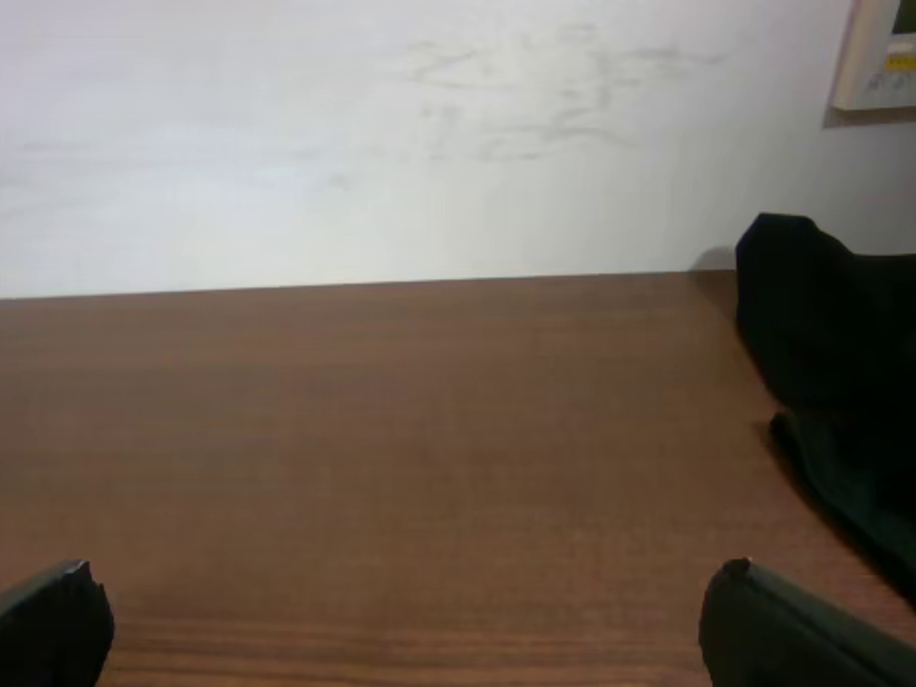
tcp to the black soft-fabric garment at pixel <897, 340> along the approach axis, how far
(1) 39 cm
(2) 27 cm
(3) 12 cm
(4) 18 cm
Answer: (2)
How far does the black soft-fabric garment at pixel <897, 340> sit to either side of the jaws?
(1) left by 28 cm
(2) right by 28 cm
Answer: (2)
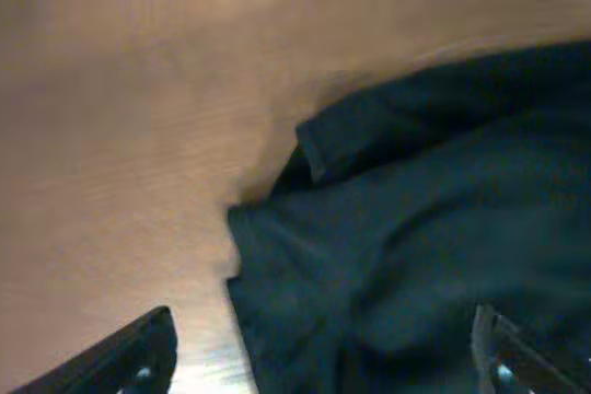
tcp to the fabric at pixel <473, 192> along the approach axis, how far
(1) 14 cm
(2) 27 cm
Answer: (1)
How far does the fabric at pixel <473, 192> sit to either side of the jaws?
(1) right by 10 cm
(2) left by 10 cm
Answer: (1)
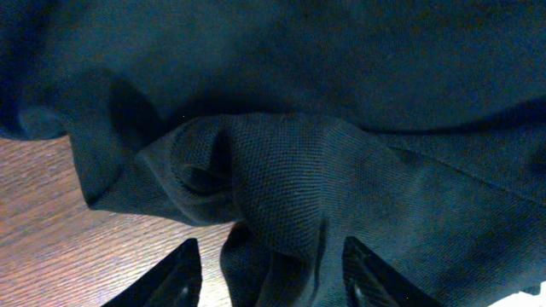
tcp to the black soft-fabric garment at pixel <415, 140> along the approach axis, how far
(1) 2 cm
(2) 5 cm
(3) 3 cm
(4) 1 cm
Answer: (2)
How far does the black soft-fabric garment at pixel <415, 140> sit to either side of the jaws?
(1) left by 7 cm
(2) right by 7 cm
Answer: (2)
